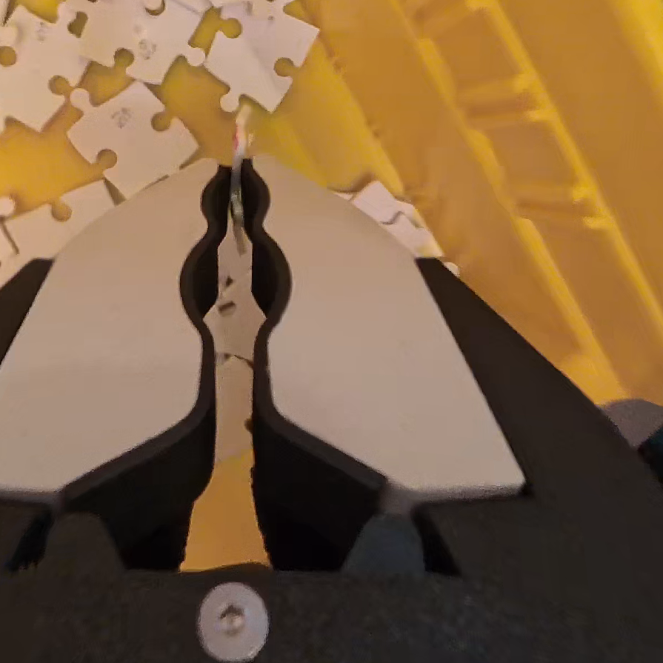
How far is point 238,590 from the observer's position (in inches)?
2.22

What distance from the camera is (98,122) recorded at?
15.3cm

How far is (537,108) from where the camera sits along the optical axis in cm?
11.0

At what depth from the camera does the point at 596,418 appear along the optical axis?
7.9 cm

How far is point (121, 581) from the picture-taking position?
5.5cm

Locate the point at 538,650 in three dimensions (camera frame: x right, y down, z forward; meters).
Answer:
(0.015, 0.024, 0.057)

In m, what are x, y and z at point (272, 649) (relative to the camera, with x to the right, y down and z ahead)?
(-0.006, 0.024, 0.054)

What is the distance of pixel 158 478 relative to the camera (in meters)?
0.071

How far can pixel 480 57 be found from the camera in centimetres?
11.3

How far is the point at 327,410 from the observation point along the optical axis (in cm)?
7.5

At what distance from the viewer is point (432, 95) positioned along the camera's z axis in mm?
135
